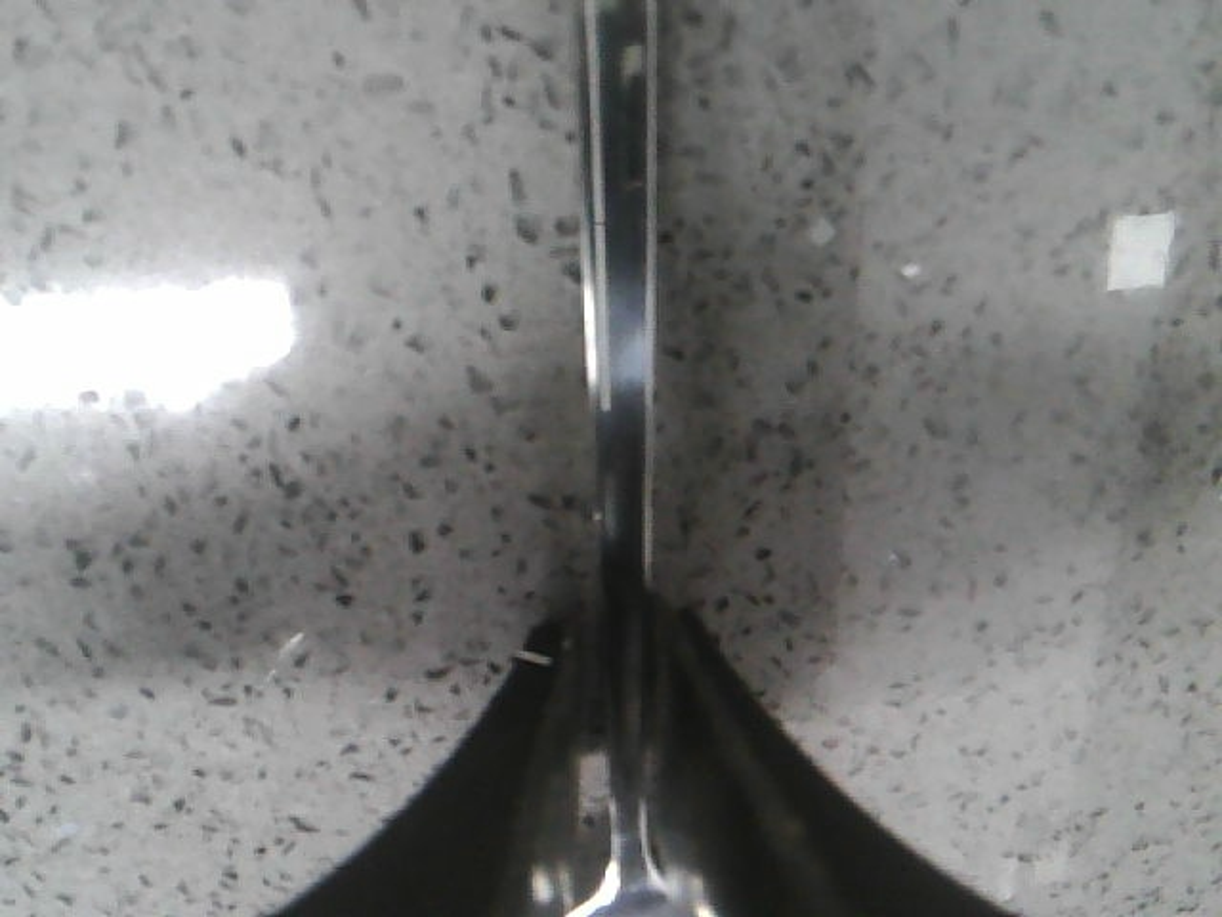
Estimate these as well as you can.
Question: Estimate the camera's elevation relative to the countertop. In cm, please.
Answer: 10.6 centimeters

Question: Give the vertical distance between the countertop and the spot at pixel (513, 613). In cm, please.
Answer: 0.0 centimeters

